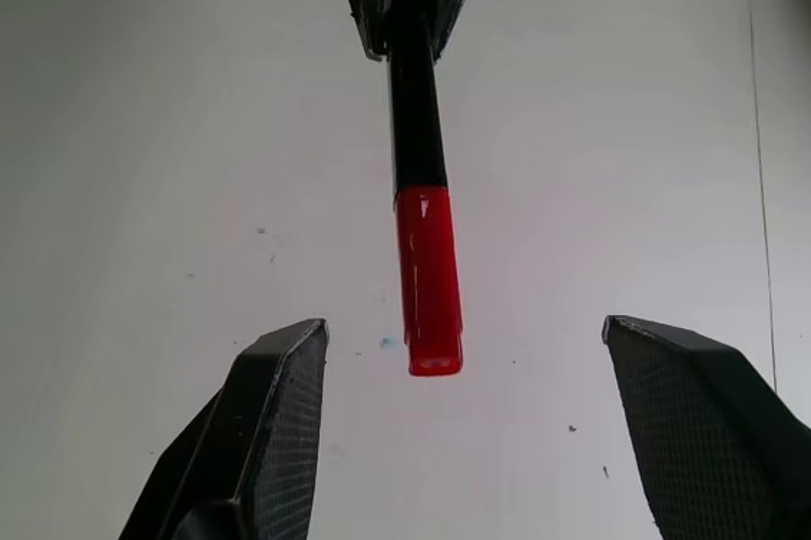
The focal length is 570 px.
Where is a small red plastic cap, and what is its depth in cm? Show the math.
Location: (430, 295)
Edges: (402, 282), (456, 279)
Size in the image = √((456 - 402)² + (282 - 279)²) = 54 px
Physical size ≈ 1.0 cm
Depth = focal length × physical size / size in the image = 570 × 1.0 / 54 = 10.6 cm
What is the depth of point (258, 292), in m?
0.203
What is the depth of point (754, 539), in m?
0.061
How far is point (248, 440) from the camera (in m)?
0.065
